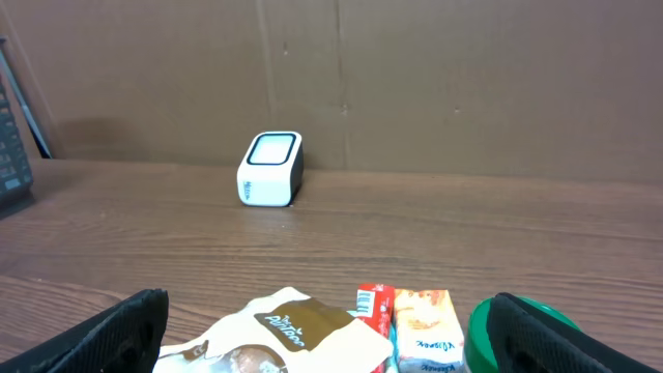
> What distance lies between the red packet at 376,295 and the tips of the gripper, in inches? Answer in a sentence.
Measured from the fingertips, the red packet at 376,295 is 8.9 inches away.
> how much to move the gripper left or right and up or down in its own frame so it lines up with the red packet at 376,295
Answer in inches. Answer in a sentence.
In the gripper frame, pointing the fingers straight at the red packet at 376,295 calls for a shift of 1.7 inches right and 5.8 inches down.
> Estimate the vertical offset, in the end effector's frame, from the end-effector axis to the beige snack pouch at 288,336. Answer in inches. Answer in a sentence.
The TCP, moving up or down in the end effector's frame to center on the beige snack pouch at 288,336, needs to go 5.9 inches down.
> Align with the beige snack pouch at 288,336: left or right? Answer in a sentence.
The lateral correction needed for the beige snack pouch at 288,336 is to the left.
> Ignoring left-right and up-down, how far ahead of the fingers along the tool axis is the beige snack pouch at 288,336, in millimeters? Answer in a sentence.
Along where the gripper points, the separation between its tips and the beige snack pouch at 288,336 is 122 millimeters.
